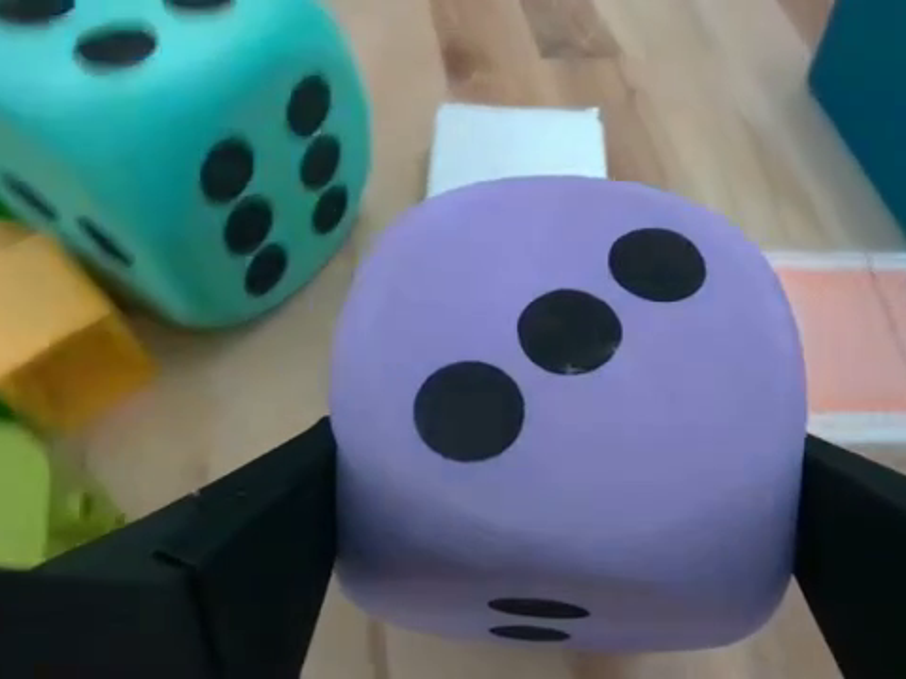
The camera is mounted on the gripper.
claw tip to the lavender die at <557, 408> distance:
1.0 inches
